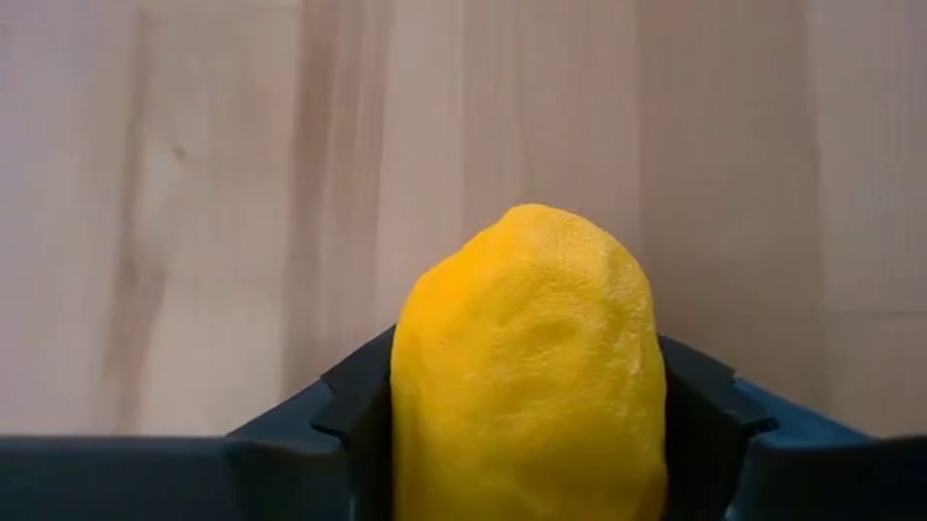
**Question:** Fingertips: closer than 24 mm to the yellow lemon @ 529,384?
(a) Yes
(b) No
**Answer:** b

